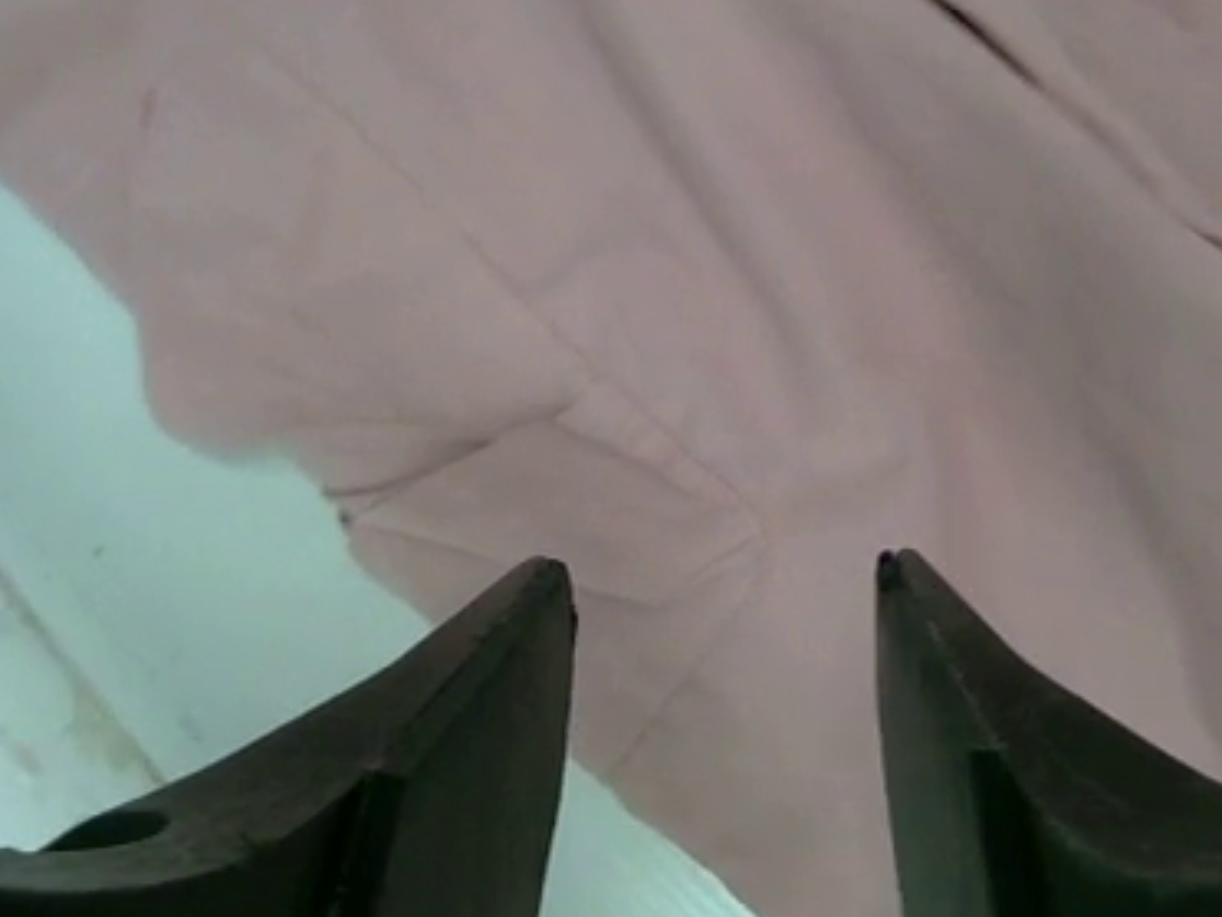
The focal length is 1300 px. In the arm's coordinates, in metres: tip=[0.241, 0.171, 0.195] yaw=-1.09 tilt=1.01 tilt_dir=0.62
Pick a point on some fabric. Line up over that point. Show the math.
Fabric: at (1108, 159)
Going straight down, the gripper lands at: (898, 574)
Offset right in the image ≈ 0.050 m
Offset up in the image ≈ 0.083 m
Image right, in the arm's axes = (cos(yaw), sin(yaw)) = (cos(-1.09), sin(-1.09)) = (0.462, -0.887)
Image up, in the arm's axes = (-sin(yaw), cos(yaw)) = (0.887, 0.462)
Move = offset right * image right + offset up * image up = 0.050 * (0.462, -0.887) + 0.083 * (0.887, 0.462) = (0.097, -0.006) m
Target = tip + move = (0.241, 0.171) + (0.097, -0.006) = (0.338, 0.165) m
Distance to move = sqrt(0.097^2 + (-0.006)^2) = 0.097 m
Lined up before moving (within 0.02 m)? 0.097 >= 0.02, so no
